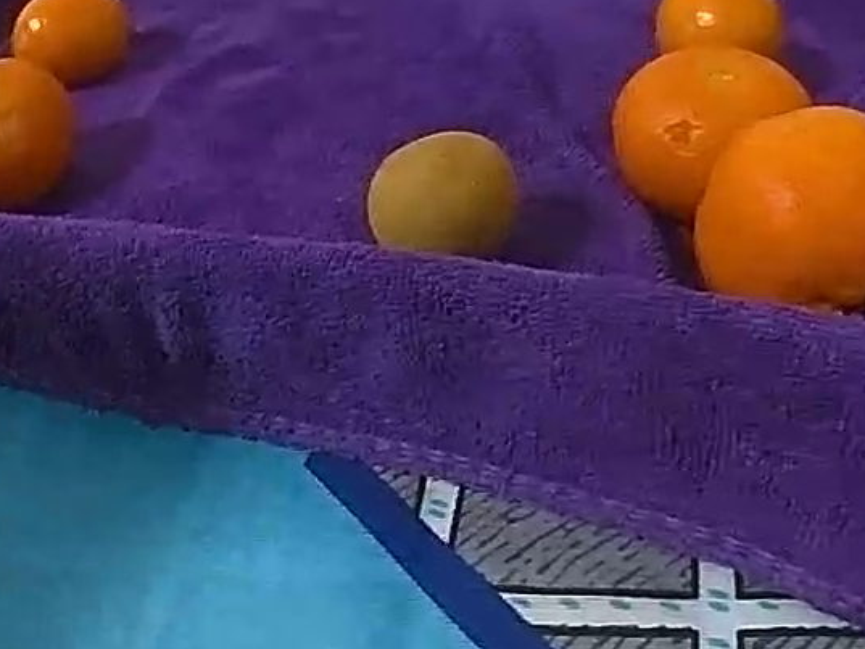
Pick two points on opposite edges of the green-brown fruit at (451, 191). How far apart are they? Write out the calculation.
Physical span: about 2.6 cm
Edge pixels: (371, 184), (515, 198)
Span in the image = sqrt((515 - 371)^2 + (198 - 184)^2) = 145 px
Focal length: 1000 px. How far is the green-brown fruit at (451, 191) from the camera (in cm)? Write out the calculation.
Depth = focal length * physical span / span in the image = 1000 * 2.6 / 145 = 17.9 cm
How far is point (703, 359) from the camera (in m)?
0.126
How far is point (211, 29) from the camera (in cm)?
27.7
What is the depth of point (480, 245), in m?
0.173
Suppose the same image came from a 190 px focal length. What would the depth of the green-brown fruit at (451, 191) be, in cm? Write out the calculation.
Depth = focal length * physical span / span in the image = 190 * 2.6 / 145 = 3.4 cm
